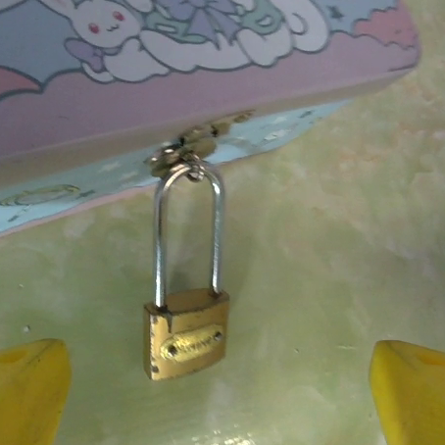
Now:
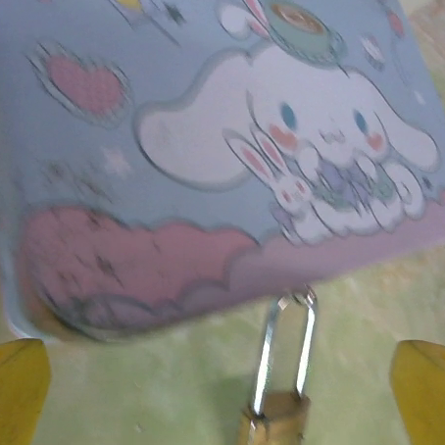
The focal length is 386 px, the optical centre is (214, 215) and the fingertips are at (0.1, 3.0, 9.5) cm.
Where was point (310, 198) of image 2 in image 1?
[134, 29]
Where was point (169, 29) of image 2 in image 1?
out of view
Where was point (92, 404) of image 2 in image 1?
out of view
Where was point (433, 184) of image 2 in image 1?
[344, 14]
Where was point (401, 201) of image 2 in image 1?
[289, 32]
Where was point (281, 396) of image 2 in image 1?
[198, 291]
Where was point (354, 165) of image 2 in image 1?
out of view
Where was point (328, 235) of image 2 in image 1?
[161, 71]
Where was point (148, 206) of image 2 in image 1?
out of view
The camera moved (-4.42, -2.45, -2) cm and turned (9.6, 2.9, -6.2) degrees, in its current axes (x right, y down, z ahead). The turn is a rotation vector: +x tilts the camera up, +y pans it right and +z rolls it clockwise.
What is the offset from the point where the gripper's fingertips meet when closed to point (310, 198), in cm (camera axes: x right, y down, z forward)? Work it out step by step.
Match in image 1: (134, 29)
Lens distortion: small
With the camera's turn undone = (134, 29) rotated by (-9.6, -2.9, 6.2) degrees = (135, 94)
Shift in x = 135 - 310 = -175 px
Pixels from centre = 135 - 214 = -79 px
Depth = (focal length × move right - pixels from centre × move ahead) / shift = (386 × (-4.42) - (-79) × (-2)) / (-175) = (-1706.12 - 158) / (-175) = -1864.12 / (-175) = 10.7 cm
Right of the camera = (x - centre x) × depth / focal length = (310 - 214) × 10.7 / 386 = 2.7 cm
Down from the camera = (y - centre y) × depth / focal length = (198 - 215) × 10.7 / 386 = -0.5 cm
Offset = (right, down, depth) - fingertips = (2.7, -0.5, 10.7) - (0.1, 3.0, 9.5) = (2.6, -3.5, 1.2) cm
Between the fingers? no
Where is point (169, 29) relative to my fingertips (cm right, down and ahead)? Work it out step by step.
Match in image 1: out of view, so can't triangulate
Depth ≈ 9.4 cm
Right of the camera = (x - centre x) × depth / focal length = (169 - 214) × 9.4 / 386 = -1.1 cm
Down from the camera = (y - centre y) × depth / focal length = (29 - 215) × 9.4 / 386 = -4.5 cm
Offset = (right, down, depth) - fingertips = (-1.1, -4.5, 9.4) - (0.1, 3.0, 9.5) = (-1.2, -7.5, -0.1) cm
Between the fingers? no
